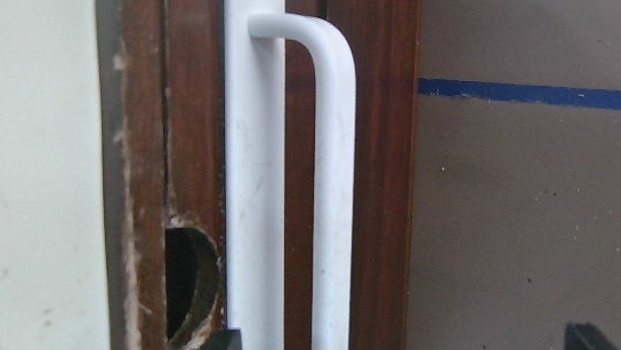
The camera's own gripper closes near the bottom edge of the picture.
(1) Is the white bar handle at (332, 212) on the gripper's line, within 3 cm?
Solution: nope
